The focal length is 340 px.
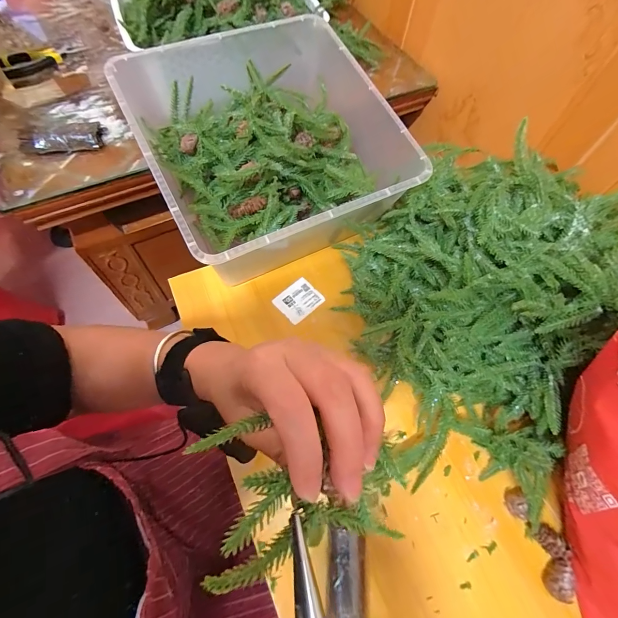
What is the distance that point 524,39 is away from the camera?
0.551 meters

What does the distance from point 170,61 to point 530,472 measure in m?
0.691

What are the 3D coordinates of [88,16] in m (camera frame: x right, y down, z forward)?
(-0.488, -0.649, 0.735)

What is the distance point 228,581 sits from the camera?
0.494ft

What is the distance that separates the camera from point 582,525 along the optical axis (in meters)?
0.325

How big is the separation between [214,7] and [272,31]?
0.305 ft

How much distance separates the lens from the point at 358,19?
0.802 metres

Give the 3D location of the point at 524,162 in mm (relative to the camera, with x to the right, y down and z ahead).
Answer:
(219, -149, 347)

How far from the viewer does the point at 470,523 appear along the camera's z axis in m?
0.368

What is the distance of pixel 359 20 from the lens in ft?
2.626

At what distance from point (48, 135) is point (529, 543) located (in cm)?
82.1

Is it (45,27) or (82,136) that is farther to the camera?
(45,27)

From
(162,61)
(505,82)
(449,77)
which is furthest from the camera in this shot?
(449,77)

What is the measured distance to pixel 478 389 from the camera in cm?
38.3

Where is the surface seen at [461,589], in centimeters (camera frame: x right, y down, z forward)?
(14.8, 27.1, 34.4)

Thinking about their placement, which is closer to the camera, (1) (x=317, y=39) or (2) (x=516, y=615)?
(2) (x=516, y=615)

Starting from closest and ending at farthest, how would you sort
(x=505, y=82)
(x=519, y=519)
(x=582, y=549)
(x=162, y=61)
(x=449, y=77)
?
1. (x=582, y=549)
2. (x=519, y=519)
3. (x=162, y=61)
4. (x=505, y=82)
5. (x=449, y=77)

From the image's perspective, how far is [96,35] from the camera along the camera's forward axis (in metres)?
0.697

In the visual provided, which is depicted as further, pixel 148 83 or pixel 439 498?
pixel 148 83

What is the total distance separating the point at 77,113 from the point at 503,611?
0.878 metres

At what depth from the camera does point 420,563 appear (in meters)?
0.353

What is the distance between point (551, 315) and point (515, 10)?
1.740 ft

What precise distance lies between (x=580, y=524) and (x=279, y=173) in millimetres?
494
